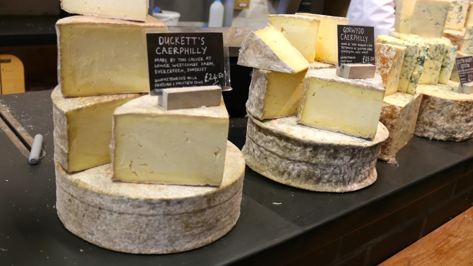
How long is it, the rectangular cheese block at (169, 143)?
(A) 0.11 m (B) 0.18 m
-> (B)
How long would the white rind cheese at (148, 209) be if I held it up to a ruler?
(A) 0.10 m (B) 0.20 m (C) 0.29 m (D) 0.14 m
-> (C)
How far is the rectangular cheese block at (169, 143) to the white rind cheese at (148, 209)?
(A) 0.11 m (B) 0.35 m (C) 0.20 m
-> (A)
